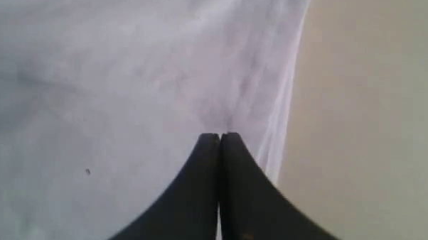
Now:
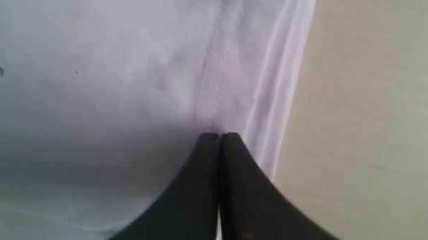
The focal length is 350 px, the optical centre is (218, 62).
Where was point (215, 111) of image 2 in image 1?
hidden
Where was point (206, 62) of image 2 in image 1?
hidden
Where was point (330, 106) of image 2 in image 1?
hidden
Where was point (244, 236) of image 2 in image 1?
on the gripper
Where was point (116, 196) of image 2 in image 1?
out of view
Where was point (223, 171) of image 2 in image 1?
on the gripper
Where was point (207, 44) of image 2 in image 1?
hidden
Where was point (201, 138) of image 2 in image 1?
on the gripper
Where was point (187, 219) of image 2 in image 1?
on the gripper
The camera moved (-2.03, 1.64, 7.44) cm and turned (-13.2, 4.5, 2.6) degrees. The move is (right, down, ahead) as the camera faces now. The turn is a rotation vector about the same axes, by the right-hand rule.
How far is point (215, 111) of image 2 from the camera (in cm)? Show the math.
Same point in image 1: hidden, so can't triangulate
Depth by eye ≈ 12.2 cm
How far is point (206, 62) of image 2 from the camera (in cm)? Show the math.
Same point in image 1: hidden, so can't triangulate
Depth by eye ≈ 12.0 cm
